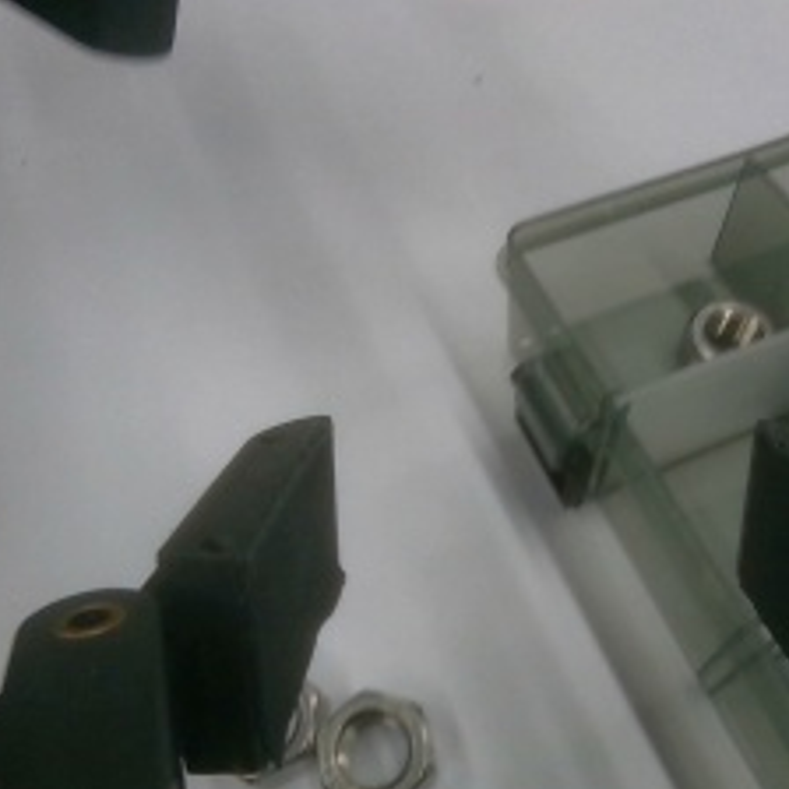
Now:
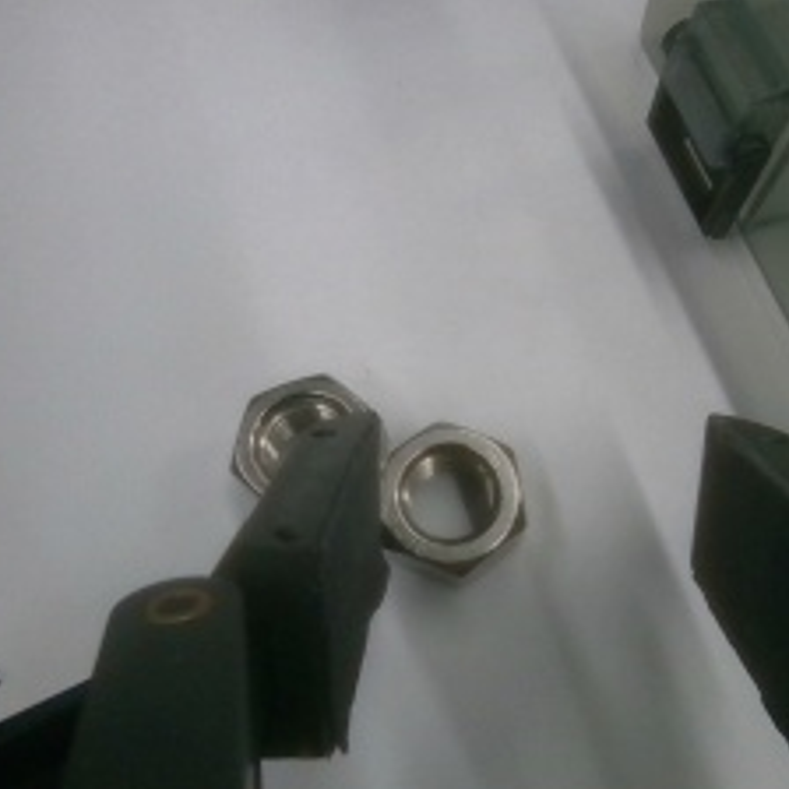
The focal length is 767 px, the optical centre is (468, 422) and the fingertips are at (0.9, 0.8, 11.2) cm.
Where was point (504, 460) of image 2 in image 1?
[415, 715]
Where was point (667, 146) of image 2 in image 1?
[529, 438]
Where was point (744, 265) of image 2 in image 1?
[599, 524]
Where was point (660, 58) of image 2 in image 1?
[512, 386]
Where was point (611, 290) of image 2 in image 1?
[497, 556]
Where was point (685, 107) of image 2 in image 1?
[532, 425]
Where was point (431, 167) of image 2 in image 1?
[355, 468]
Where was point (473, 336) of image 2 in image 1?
[391, 609]
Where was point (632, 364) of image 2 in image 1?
[518, 617]
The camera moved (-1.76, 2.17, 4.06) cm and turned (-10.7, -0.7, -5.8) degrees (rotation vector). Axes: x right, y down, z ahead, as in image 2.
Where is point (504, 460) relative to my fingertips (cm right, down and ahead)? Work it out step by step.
In image 1: (415, 715)
Lens distortion: small
With the camera's turn undone = (415, 715) rotated by (10.7, 0.7, 5.8) degrees = (406, 554)
Shift in x = 406 - 504 = -98 px
Pixels from centre = 406 - 468 = -62 px
Depth = (focal length · move right - pixels from centre · move ahead) / shift = (767 · (-1.76) - (-62) · 4.06) / (-98) = (-1349.92 - (-251.72)) / (-98) = -1098.2 / (-98) = 11.2 cm
Right of the camera = (x - centre x) · depth / focal length = (504 - 468) · 11.2 / 767 = 0.5 cm
Down from the camera = (y - centre y) · depth / focal length = (460 - 422) · 11.2 / 767 = 0.6 cm
Offset = (right, down, depth) - fingertips = (0.5, 0.6, 11.2) - (0.9, 0.8, 11.2) = (-0.4, -0.2, 0.0) cm
Between the fingers? yes
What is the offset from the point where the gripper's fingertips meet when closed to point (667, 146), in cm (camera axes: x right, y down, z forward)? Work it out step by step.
In image 1: (529, 438)
Lens distortion: small
With the camera's turn undone = (529, 438) rotated by (10.7, 0.7, 5.8) degrees = (545, 300)
Shift in y = 300 - 146 = 154 px
Pixels from centre = 300 - 422 = -122 px
Depth = (focal length · move down - pixels from centre · move ahead) / shift = (767 · 2.17 - (-122) · 4.06) / 154 = (1664.39 - (-495.32)) / 154 = 2159.71 / 154 = 14.0 cm
Right of the camera = (x - centre x) · depth / focal length = (667 - 468) · 14.0 / 767 = 3.6 cm
Down from the camera = (y - centre y) · depth / focal length = (146 - 422) · 14.0 / 767 = -5.0 cm
Offset = (right, down, depth) - fingertips = (3.6, -5.0, 14.0) - (0.9, 0.8, 11.2) = (2.7, -5.8, 2.8) cm
Between the fingers? no
